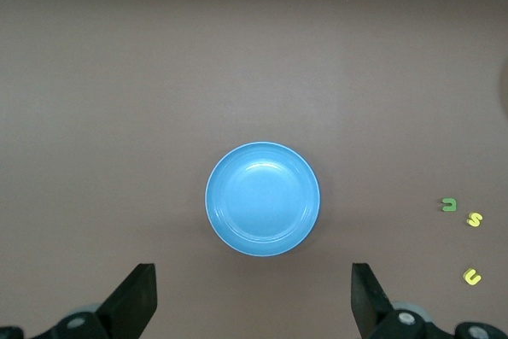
1. how far is the blue plate seen at 262,200 in front of gripper along the direction its pointing
Report lengths in centimeters.
about 41.7 centimeters
